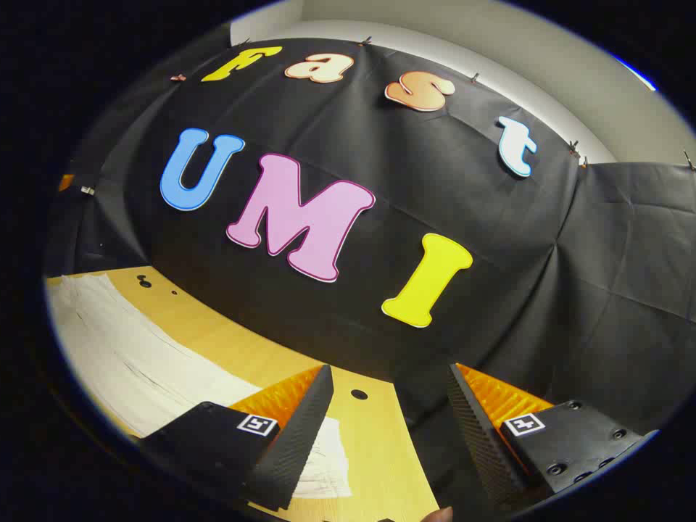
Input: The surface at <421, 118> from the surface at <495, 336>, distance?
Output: 99.5 cm
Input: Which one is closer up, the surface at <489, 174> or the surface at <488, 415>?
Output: The surface at <488, 415>
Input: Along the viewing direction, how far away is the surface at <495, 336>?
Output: 74.7 cm
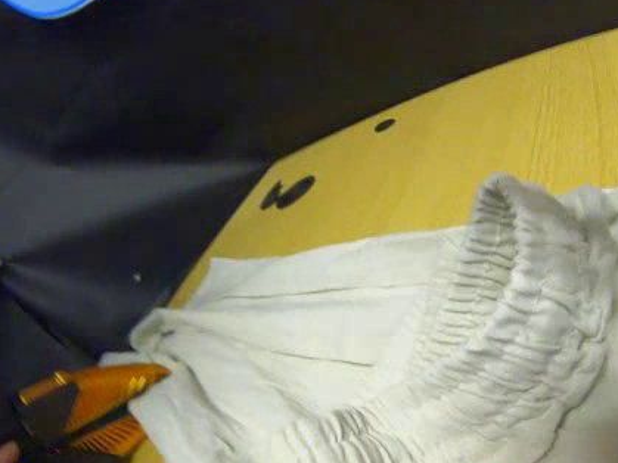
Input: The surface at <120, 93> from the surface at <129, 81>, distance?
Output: 3.0 cm
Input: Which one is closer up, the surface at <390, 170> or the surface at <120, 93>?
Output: The surface at <390, 170>
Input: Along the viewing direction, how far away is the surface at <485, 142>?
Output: 33.8 cm
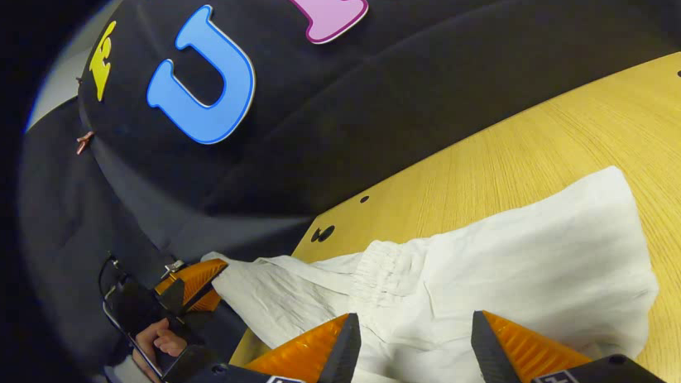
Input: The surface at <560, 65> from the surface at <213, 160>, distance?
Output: 84.3 cm
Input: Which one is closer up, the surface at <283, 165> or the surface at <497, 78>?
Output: The surface at <497, 78>
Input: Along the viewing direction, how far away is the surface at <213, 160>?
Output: 68.1 cm
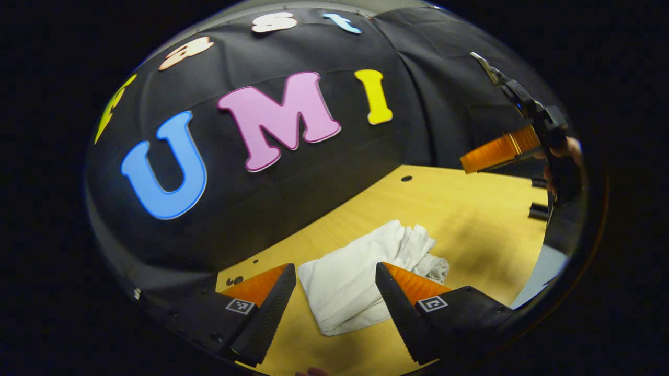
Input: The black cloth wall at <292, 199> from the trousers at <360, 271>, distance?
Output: 34.7 cm
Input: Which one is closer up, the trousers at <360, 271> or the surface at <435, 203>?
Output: The trousers at <360, 271>
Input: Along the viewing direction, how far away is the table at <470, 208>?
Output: 36.1 cm
